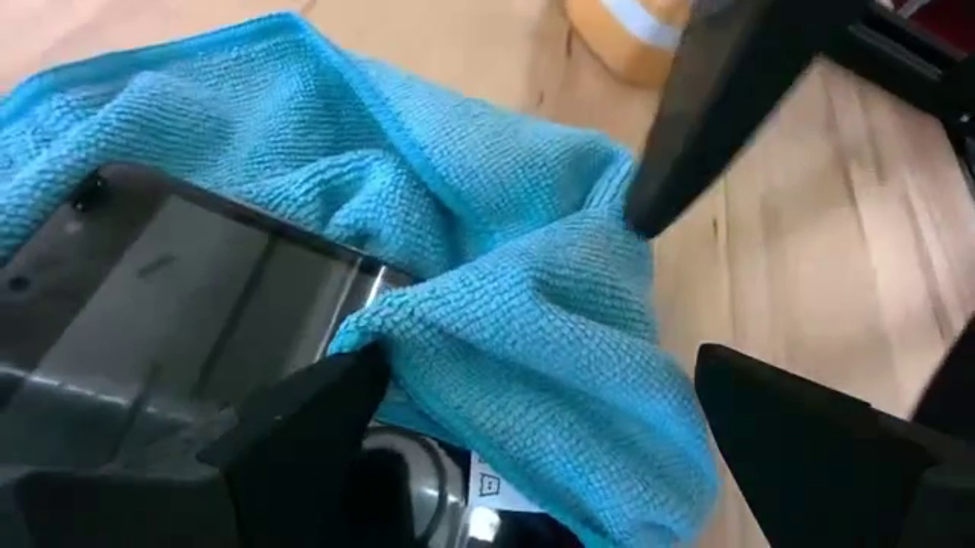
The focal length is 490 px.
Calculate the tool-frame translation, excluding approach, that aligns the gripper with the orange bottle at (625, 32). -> It's 4.6 centimetres right and 8.2 centimetres up.
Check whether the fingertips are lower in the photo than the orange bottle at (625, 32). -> Yes.
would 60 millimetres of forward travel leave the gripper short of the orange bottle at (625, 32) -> yes
